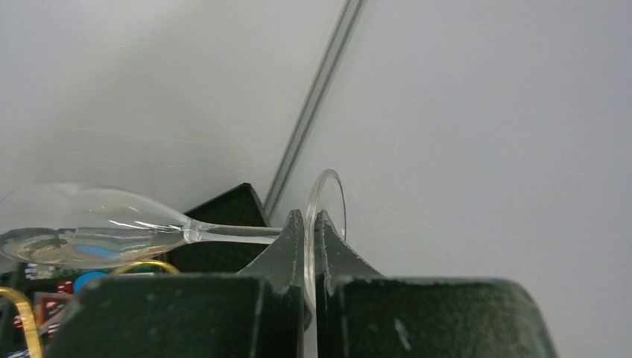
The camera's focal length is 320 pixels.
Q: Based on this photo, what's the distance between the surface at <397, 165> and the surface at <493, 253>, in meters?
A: 0.187
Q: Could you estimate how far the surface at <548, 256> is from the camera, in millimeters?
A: 326
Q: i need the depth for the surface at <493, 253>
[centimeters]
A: 37.1
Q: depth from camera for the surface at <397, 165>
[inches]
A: 19.8
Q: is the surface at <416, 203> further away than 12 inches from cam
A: Yep.
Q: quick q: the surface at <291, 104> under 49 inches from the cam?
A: Yep.
